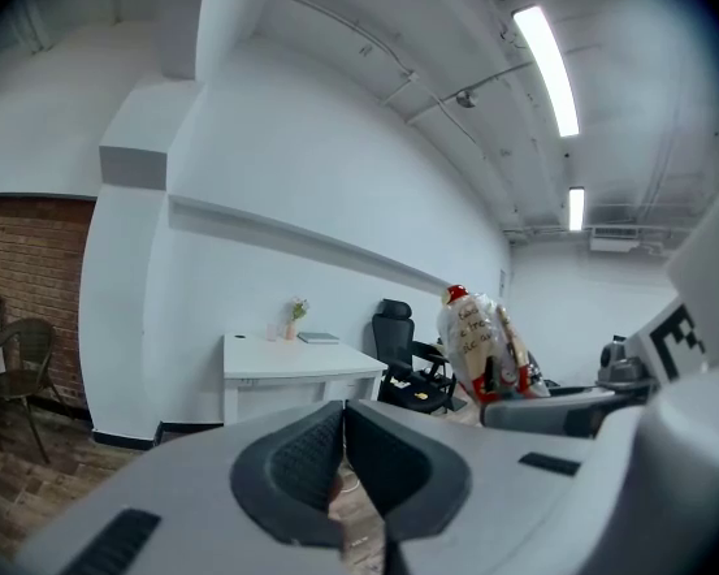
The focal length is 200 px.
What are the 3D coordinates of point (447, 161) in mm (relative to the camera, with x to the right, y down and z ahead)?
(1256, -1757, 2428)

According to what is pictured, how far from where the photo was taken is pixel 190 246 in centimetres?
93.3

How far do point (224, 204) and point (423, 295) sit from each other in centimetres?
207.0

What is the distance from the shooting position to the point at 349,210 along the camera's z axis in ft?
4.72

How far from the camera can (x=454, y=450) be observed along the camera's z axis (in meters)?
0.05

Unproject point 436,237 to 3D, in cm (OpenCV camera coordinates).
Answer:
(87.3, -57.2, 216.1)

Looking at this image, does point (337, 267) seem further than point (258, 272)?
Yes

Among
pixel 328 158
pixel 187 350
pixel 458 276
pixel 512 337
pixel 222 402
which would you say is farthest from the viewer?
pixel 458 276

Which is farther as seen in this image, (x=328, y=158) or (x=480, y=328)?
(x=328, y=158)

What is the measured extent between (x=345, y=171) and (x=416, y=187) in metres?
0.91

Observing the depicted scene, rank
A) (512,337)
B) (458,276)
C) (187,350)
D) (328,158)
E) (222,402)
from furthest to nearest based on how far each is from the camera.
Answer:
(458,276)
(328,158)
(222,402)
(187,350)
(512,337)

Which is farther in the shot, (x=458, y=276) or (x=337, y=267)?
(x=458, y=276)

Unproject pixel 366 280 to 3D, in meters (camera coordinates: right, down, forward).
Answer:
(0.058, -0.064, 1.733)

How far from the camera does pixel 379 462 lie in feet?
0.23

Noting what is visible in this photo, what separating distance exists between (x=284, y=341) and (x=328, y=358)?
34.9cm

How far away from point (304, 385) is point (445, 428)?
1519 mm

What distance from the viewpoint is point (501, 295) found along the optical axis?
3784mm

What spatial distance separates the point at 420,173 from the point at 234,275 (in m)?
2.11

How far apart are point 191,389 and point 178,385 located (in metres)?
0.09

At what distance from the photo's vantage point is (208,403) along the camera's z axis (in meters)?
0.96

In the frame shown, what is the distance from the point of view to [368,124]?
1562 mm

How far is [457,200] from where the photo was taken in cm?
252.6

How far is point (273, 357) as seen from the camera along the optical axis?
2.760 feet
